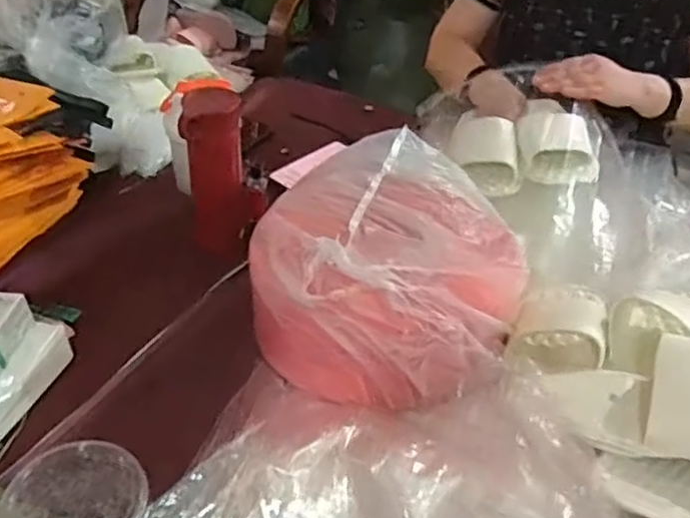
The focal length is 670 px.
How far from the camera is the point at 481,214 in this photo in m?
0.757

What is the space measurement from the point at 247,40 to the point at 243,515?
1.508 meters

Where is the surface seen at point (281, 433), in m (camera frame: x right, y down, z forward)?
(-0.058, 0.160, 0.620)

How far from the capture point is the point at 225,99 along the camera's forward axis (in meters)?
0.786

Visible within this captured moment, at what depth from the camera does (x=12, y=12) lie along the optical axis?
38.95 inches

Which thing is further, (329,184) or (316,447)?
(329,184)

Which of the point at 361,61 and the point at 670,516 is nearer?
the point at 670,516

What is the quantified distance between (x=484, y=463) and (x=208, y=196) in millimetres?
439

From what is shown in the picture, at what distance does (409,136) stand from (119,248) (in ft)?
1.419

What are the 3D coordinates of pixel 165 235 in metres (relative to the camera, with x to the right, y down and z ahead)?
(-0.257, -0.033, 0.958)

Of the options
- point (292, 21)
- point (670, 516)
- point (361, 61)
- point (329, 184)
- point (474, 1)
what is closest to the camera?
point (670, 516)

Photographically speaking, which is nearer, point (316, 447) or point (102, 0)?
point (316, 447)

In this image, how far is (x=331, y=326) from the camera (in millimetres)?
597

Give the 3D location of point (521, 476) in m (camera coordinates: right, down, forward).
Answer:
(0.155, 0.192, 0.603)

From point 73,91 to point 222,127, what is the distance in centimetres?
32.3

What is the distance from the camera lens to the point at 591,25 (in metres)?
1.040

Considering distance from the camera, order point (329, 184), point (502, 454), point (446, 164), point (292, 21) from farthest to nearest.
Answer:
point (292, 21)
point (446, 164)
point (329, 184)
point (502, 454)

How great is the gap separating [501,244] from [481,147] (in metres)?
0.260

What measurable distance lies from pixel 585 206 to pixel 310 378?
1.367 ft

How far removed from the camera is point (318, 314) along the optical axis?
0.595 meters

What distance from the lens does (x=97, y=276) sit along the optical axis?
898 mm

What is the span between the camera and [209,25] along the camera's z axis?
5.889 feet

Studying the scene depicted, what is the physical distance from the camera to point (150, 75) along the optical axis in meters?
1.132
